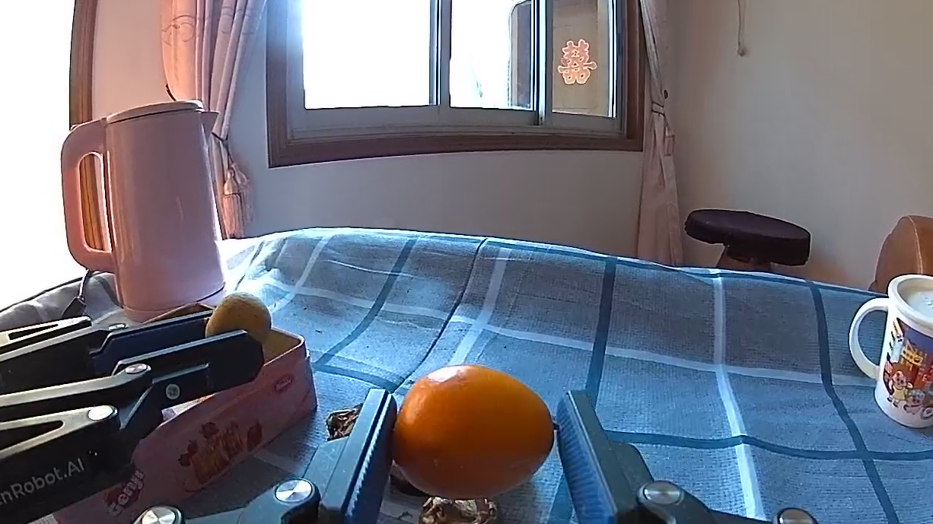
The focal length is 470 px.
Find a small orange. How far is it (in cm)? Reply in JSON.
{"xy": [469, 435], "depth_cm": 10.2}
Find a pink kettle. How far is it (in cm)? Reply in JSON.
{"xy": [157, 236], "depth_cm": 40.7}
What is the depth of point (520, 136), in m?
1.722
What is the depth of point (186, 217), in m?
0.425
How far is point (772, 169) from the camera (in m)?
2.001
